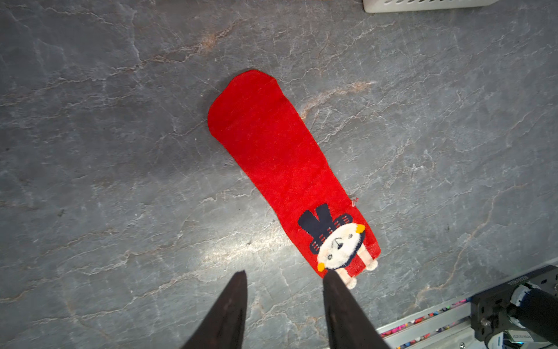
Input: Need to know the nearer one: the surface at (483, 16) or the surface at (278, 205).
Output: surface at (278, 205)
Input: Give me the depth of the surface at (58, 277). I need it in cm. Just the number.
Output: 17.4
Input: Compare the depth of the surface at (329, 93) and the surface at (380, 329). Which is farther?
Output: surface at (380, 329)
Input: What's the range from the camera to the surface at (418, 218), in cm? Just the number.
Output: 26.4
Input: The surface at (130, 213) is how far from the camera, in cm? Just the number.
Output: 18.3
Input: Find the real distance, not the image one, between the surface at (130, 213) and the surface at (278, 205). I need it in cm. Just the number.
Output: 14.2
